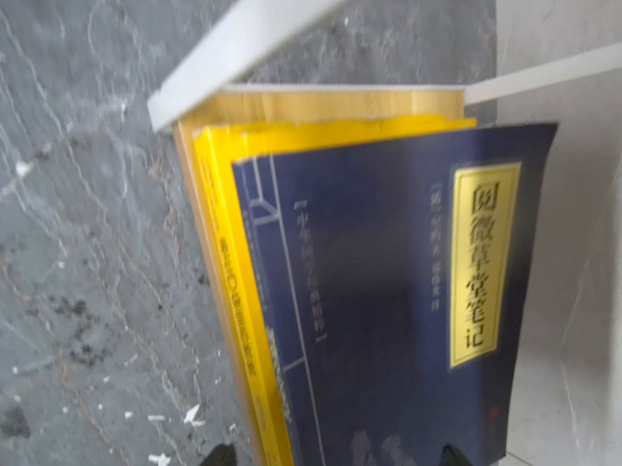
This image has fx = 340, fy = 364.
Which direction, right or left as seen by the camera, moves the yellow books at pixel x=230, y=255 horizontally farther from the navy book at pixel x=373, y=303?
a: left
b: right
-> a
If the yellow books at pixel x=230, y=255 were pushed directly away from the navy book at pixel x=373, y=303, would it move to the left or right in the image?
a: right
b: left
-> b
